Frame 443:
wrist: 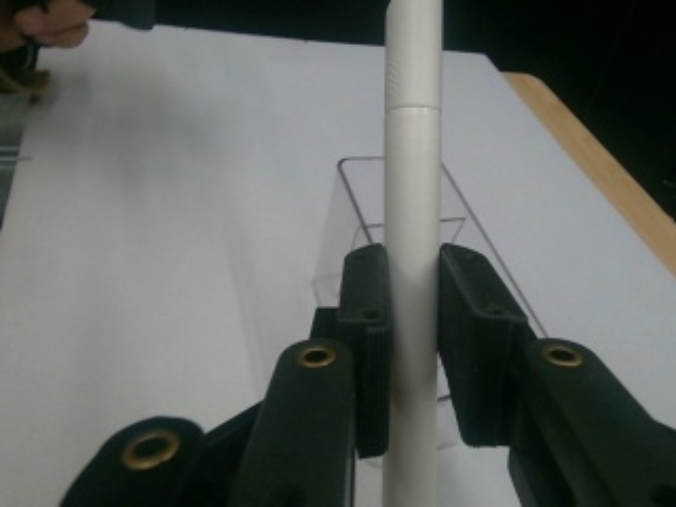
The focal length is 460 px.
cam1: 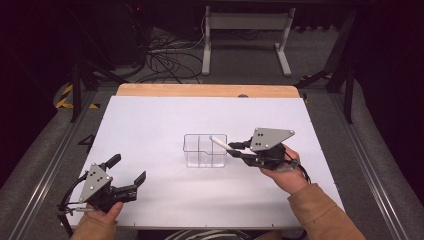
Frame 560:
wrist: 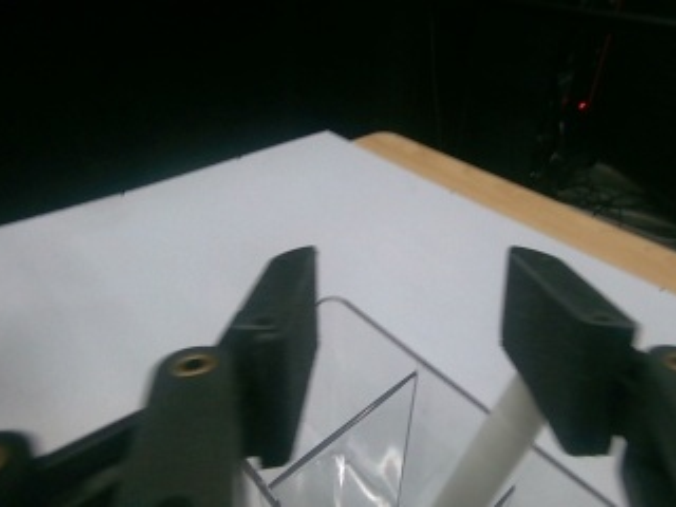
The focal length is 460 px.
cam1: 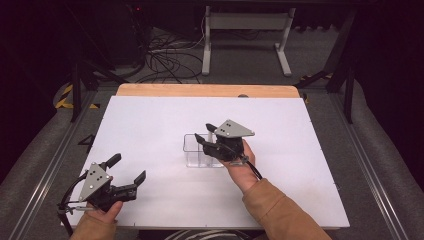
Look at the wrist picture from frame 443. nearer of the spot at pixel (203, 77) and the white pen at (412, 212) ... the white pen at (412, 212)
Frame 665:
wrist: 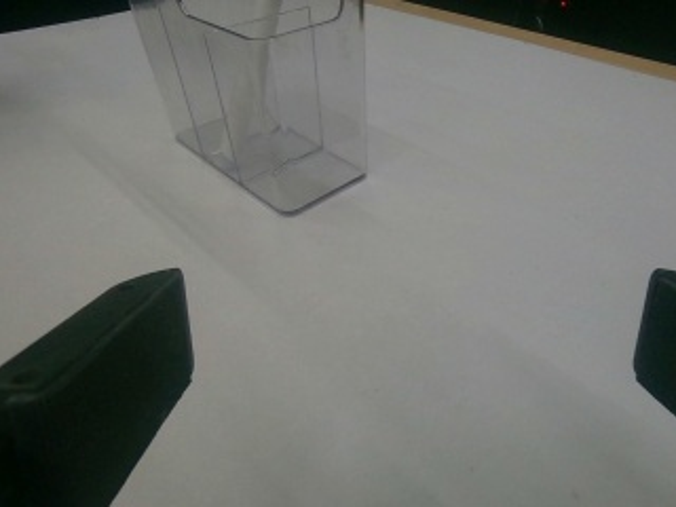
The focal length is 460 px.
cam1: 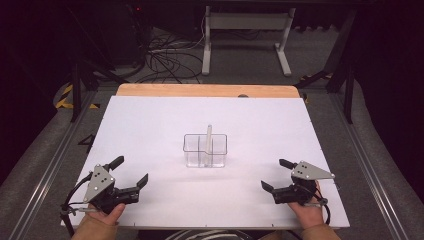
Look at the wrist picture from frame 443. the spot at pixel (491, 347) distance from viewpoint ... 0.073 m
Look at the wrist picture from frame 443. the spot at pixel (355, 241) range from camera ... 0.223 m
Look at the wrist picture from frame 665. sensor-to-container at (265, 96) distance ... 0.196 m
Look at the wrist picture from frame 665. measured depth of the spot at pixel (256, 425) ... 0.152 m
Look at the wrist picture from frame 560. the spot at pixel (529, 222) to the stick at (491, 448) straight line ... 0.386 m
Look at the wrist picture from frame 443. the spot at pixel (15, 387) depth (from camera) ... 0.233 m
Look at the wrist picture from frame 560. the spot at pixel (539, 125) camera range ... 1.620 m
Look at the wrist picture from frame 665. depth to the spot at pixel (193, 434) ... 0.151 m
